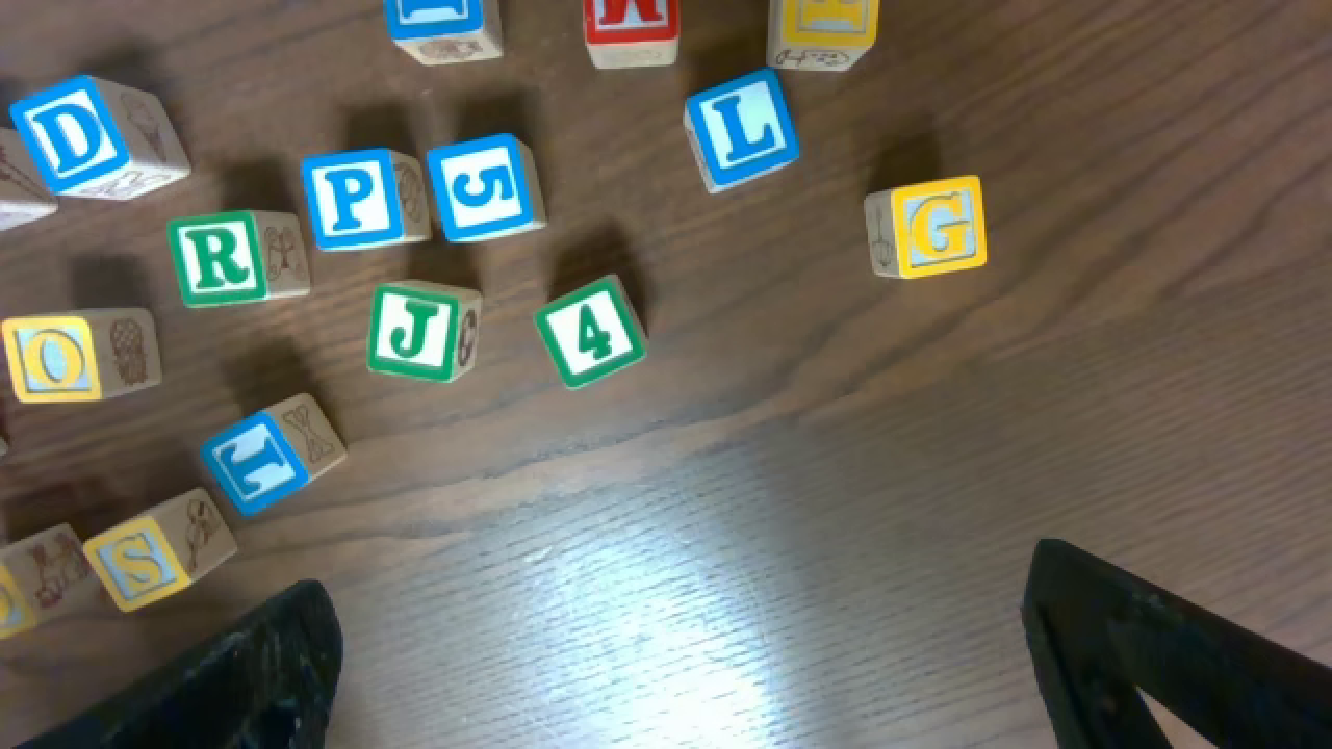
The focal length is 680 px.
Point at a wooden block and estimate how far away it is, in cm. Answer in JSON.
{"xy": [86, 356], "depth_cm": 23.0}
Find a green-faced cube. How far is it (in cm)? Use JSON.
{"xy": [238, 250], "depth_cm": 22.4}
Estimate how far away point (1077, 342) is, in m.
0.261
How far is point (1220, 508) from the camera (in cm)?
27.3
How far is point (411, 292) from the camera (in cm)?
22.7
